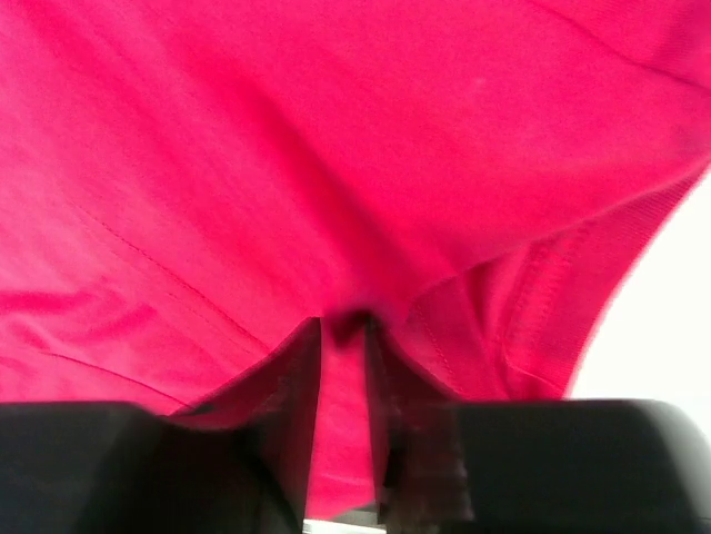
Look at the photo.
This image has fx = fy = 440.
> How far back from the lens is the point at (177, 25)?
13.0 cm
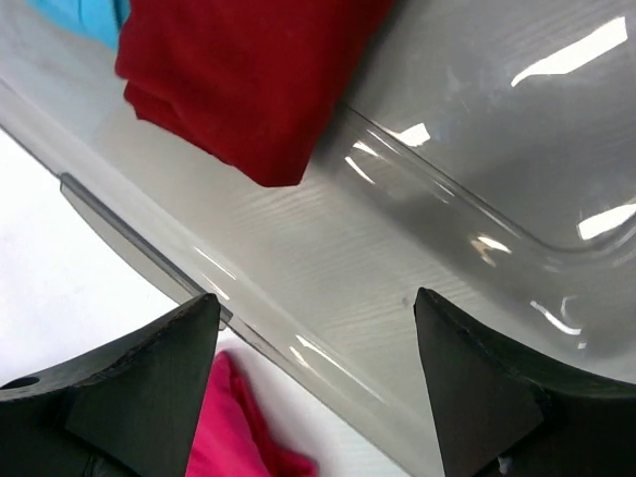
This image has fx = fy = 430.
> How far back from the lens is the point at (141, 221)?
29.3 cm
